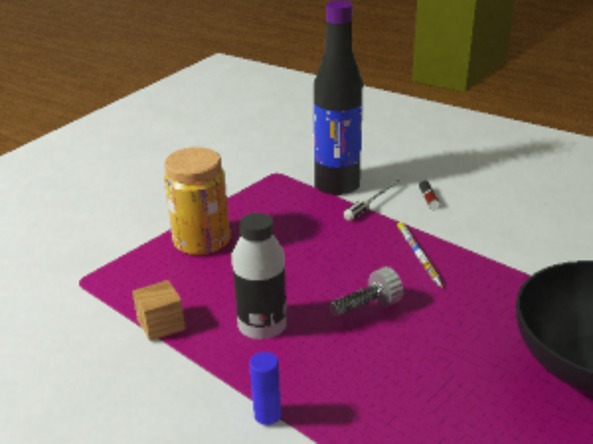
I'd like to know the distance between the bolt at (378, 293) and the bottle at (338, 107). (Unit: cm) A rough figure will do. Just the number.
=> 26
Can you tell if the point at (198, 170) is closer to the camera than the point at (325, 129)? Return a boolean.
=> True
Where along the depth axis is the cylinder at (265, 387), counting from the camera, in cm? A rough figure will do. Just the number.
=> 61
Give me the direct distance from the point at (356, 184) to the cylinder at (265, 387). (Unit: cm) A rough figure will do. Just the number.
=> 42
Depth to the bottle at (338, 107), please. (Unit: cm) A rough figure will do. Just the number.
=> 90
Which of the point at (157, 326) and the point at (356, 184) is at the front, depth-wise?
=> point at (157, 326)
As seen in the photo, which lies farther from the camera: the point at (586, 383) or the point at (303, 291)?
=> point at (303, 291)
